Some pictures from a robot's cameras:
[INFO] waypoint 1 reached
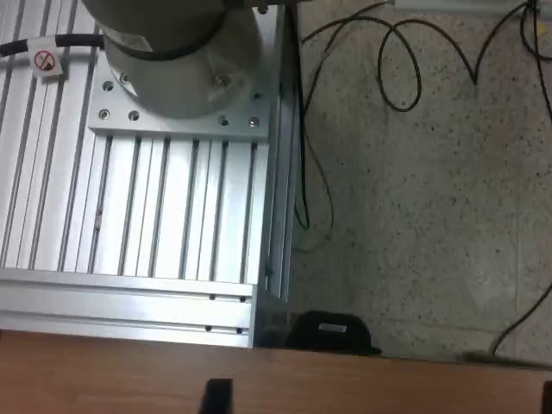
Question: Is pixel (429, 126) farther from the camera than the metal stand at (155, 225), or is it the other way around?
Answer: Pixel (429, 126)

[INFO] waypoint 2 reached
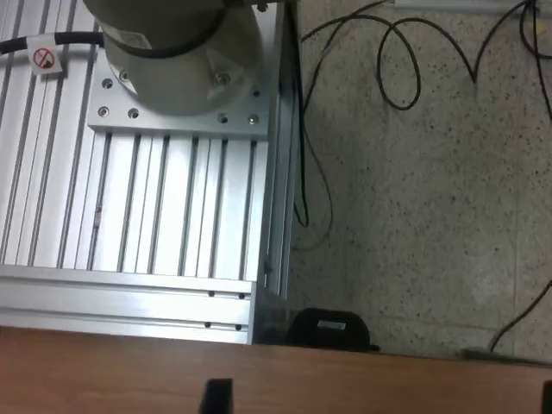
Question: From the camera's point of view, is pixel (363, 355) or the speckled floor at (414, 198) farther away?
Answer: The speckled floor at (414, 198)

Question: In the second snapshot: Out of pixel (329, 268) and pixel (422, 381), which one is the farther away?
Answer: Pixel (329, 268)

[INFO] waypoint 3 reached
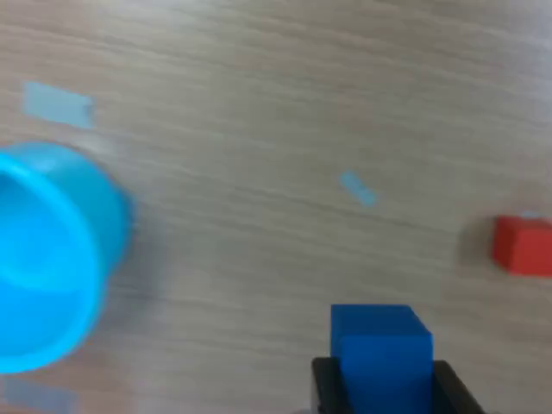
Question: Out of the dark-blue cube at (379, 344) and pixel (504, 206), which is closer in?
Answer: The dark-blue cube at (379, 344)

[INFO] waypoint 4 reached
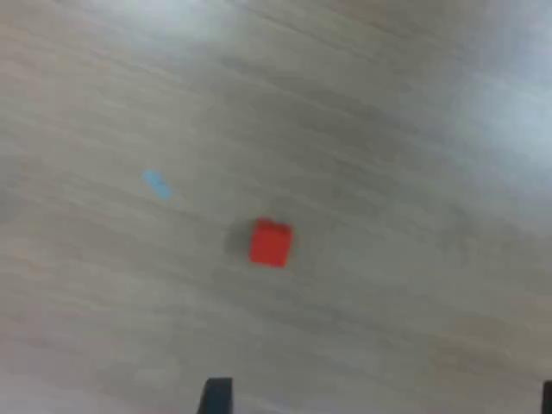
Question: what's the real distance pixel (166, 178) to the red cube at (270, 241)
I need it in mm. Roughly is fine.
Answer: 87 mm

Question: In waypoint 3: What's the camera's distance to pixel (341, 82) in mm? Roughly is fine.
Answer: 265 mm

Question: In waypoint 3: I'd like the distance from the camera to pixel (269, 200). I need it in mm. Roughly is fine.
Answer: 283 mm

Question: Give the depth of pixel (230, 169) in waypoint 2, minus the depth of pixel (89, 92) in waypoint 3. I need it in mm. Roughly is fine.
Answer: 260 mm

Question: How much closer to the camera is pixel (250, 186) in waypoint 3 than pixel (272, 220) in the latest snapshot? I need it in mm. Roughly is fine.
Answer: 102 mm

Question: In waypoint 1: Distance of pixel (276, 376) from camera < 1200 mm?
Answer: Yes

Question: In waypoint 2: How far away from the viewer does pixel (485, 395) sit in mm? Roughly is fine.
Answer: 528 mm

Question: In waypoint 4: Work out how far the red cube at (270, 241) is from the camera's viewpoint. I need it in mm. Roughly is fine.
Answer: 360 mm

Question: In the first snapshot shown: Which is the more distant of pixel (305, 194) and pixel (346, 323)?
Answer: Pixel (305, 194)

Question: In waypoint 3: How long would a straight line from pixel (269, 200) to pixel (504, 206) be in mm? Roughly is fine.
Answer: 125 mm

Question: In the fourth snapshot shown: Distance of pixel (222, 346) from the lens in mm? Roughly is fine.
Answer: 406 mm

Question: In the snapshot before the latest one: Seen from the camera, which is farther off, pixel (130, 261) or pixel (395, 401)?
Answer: Pixel (130, 261)

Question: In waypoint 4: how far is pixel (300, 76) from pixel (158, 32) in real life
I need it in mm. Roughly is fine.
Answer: 98 mm

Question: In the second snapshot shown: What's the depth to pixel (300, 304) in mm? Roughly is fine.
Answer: 1275 mm

